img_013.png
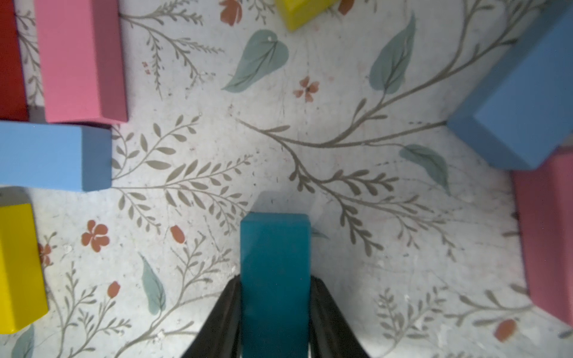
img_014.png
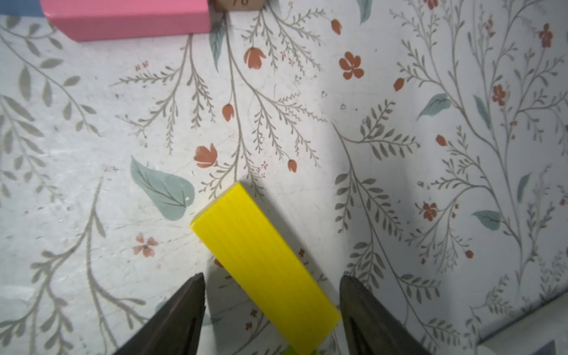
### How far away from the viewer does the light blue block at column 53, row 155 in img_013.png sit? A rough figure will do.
I'd say 4 inches.

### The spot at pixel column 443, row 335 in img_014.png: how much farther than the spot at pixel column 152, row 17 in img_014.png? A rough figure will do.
Just about 2 inches.

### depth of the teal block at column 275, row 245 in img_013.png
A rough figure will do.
3 inches from the camera.

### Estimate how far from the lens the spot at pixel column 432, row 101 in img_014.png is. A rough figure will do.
The spot at pixel column 432, row 101 in img_014.png sits about 5 inches away.

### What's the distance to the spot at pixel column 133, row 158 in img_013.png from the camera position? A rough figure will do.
Approximately 4 inches.

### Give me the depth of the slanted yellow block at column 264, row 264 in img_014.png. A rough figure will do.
It's roughly 4 inches from the lens.

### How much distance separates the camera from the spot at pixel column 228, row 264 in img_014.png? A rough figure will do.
Looks like 4 inches.

